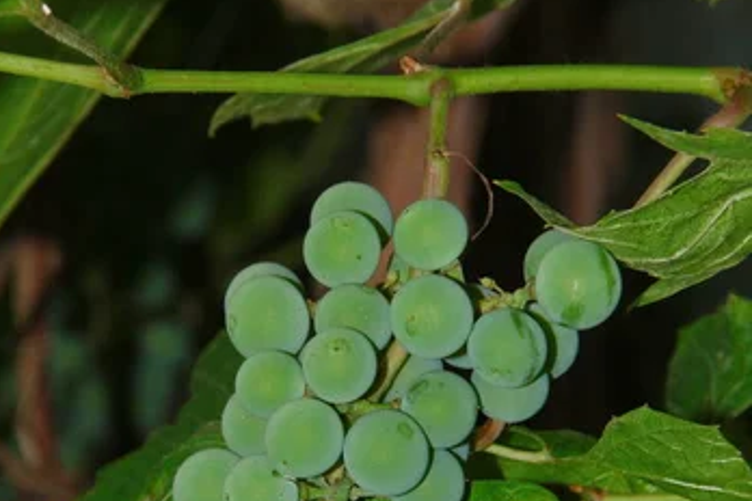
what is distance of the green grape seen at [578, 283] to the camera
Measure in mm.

361

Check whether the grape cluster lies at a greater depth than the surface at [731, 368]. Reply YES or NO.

NO

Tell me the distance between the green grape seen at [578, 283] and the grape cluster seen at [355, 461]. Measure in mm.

46

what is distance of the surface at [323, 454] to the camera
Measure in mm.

360

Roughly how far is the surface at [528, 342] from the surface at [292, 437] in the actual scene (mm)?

41

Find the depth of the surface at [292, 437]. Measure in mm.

358

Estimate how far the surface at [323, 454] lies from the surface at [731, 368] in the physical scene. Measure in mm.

137

